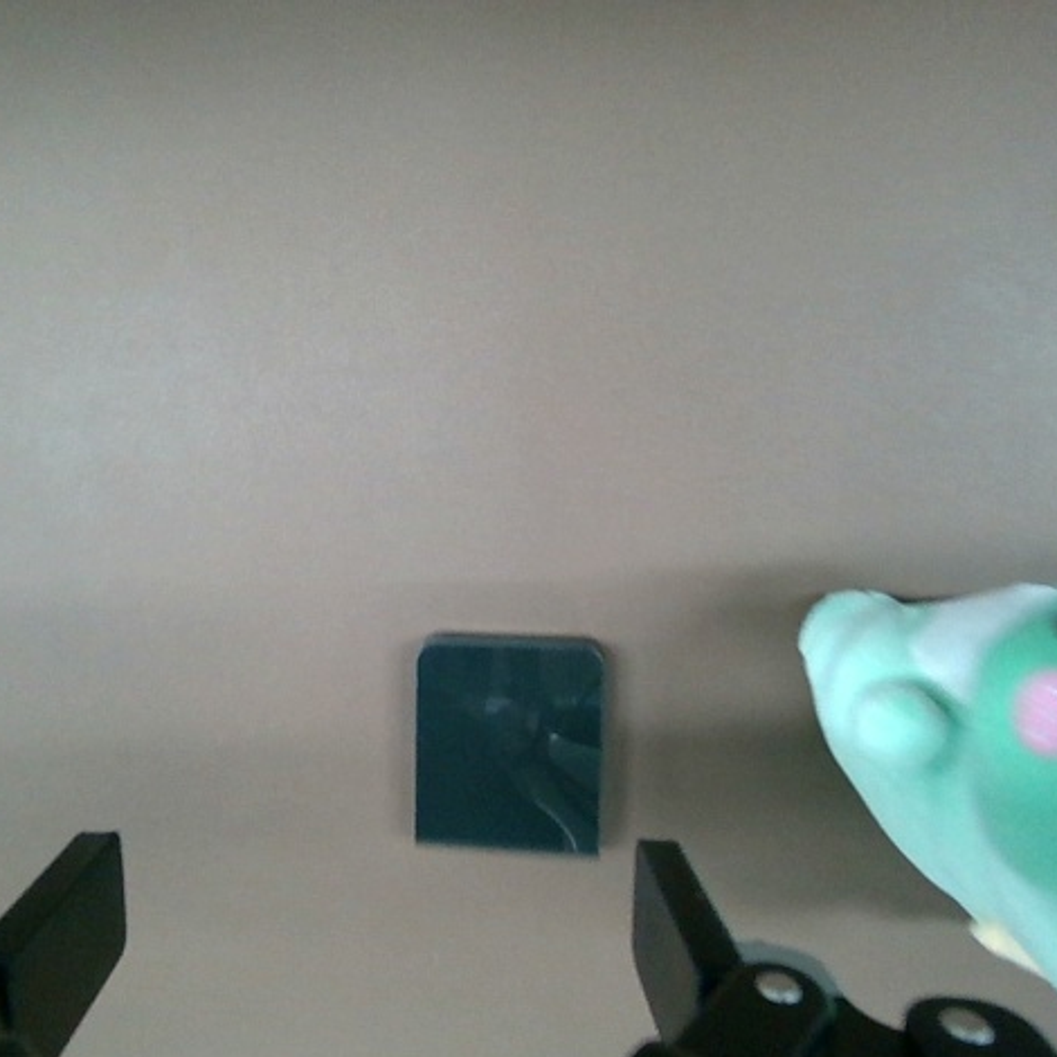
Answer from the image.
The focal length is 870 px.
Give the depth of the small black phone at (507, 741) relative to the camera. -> ~34.2 centimetres.
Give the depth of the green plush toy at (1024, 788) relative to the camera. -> ~18.5 centimetres.
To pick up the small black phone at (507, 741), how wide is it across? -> ~7.4 centimetres.
